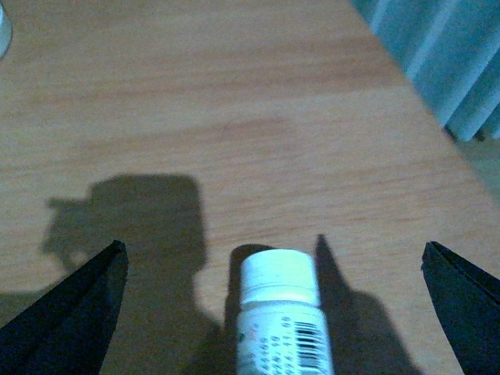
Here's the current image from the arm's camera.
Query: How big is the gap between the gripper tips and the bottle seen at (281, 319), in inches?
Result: The bottle seen at (281, 319) is 0.9 inches away.
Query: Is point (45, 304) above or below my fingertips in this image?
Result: Point (45, 304) appears below the fingertips in the image.
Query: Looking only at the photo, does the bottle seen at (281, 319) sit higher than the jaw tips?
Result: No.
